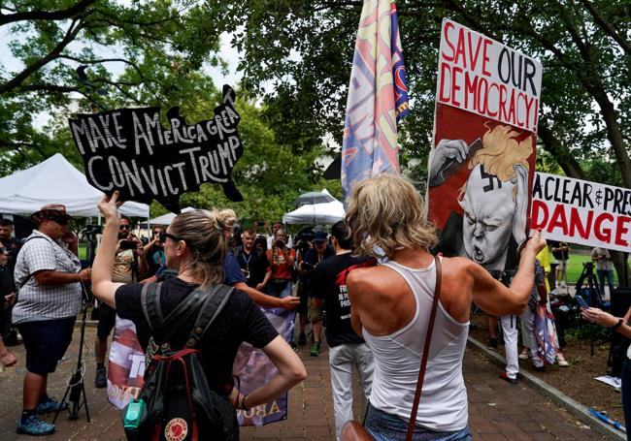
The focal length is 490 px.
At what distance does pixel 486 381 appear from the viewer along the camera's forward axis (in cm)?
626

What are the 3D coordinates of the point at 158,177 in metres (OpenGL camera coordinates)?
(-0.98, 0.27, -3.03)

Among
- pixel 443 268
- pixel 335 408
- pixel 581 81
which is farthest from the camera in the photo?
pixel 581 81

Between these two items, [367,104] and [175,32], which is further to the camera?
[175,32]

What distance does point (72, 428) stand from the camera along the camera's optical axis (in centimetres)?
460

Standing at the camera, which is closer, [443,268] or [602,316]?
[443,268]

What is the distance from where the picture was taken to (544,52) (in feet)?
27.8

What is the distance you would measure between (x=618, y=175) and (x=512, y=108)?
7421mm

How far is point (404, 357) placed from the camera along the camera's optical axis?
175 centimetres

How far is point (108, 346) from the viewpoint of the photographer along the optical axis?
8.02 metres

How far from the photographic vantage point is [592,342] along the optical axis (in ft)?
24.1

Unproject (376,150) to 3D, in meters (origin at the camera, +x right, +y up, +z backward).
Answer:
(0.38, 0.43, -3.01)

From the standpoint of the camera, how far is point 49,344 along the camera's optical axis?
441 centimetres

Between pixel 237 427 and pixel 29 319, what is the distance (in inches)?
127

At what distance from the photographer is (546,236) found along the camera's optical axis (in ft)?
10.6

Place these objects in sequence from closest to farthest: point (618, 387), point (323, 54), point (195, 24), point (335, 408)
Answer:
point (335, 408) < point (618, 387) < point (323, 54) < point (195, 24)

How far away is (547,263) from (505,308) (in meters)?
5.36

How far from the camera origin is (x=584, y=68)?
24.7 ft

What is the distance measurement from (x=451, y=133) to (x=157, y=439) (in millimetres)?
2119

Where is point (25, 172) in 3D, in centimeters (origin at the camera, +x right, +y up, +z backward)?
(-584, 98, -979)

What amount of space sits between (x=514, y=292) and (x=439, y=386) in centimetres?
52

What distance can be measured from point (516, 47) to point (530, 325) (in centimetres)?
470

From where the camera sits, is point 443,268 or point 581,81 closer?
point 443,268
